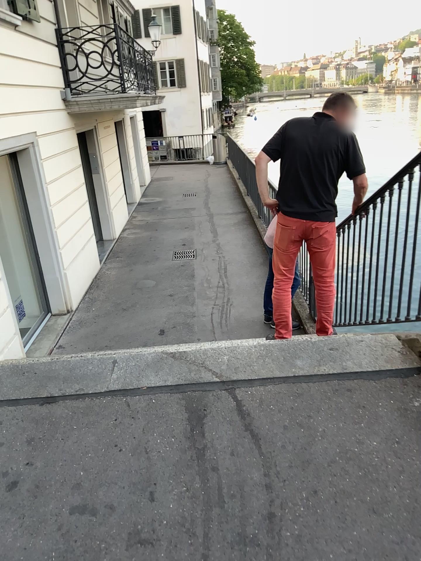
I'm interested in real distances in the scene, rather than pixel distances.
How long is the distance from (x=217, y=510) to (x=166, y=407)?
0.60m

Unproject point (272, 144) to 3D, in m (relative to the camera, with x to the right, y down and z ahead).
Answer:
(0.40, -0.88, 3.06)

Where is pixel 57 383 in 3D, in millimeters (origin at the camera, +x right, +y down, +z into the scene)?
(-766, 519, 2318)

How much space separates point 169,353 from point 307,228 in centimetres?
125

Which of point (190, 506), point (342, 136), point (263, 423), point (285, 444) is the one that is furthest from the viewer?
point (342, 136)

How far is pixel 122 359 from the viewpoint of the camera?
2.52 m

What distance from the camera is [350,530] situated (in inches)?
58.5

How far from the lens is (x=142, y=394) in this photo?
220cm

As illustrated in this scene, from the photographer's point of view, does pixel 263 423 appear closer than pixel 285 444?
No

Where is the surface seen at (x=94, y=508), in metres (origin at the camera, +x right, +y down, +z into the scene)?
(-0.41, 0.80, 1.62)

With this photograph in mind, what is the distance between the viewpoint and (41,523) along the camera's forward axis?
1.59 m

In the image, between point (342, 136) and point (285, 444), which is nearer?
point (285, 444)

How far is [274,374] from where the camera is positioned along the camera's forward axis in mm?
2268

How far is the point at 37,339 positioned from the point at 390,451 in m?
4.08

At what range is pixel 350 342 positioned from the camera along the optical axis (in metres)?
2.46

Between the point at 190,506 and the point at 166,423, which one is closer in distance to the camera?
the point at 190,506

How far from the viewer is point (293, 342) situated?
246cm

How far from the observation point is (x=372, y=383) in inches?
84.6

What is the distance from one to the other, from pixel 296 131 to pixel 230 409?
184 centimetres

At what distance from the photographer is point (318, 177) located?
297 centimetres

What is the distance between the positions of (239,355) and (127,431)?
712 millimetres

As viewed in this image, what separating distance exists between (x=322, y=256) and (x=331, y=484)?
1.77m

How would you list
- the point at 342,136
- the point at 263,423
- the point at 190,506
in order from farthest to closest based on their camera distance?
1. the point at 342,136
2. the point at 263,423
3. the point at 190,506
